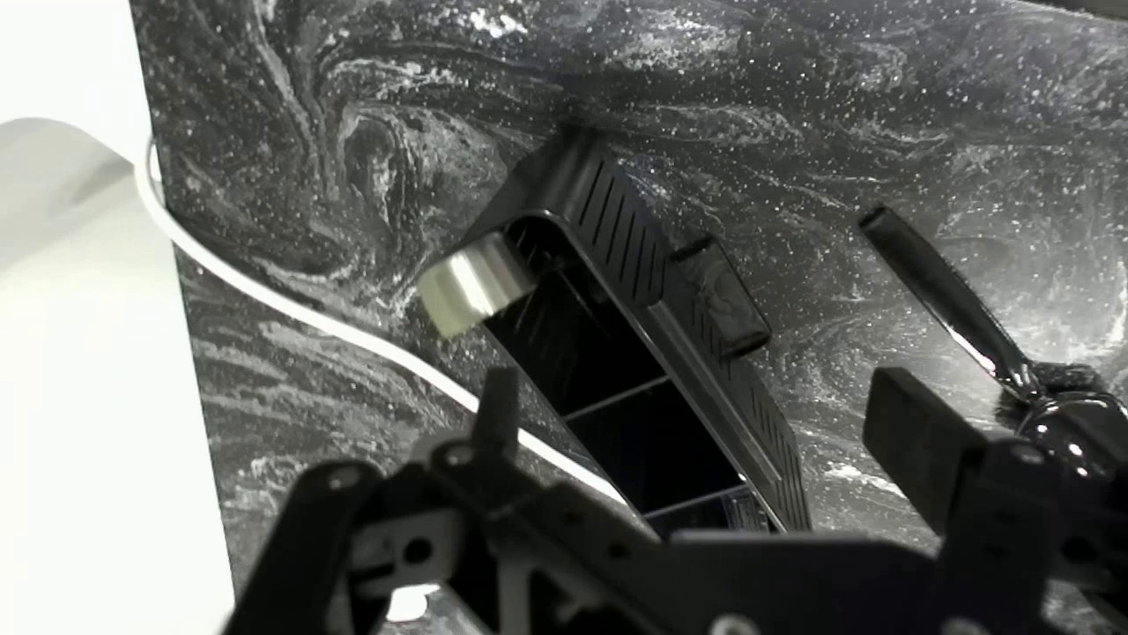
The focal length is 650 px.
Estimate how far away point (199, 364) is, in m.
0.473
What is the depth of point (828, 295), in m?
0.365
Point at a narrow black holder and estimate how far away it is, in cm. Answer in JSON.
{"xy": [767, 414], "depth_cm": 37.4}
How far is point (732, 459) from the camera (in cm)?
29.1
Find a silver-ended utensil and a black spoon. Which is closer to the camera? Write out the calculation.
Silver-ended utensil: pixel (476, 282), depth ≈ 24.0 cm
Black spoon: pixel (943, 295), depth ≈ 34.8 cm
Compare the depths: 24.0 < 34.8
Closer: silver-ended utensil
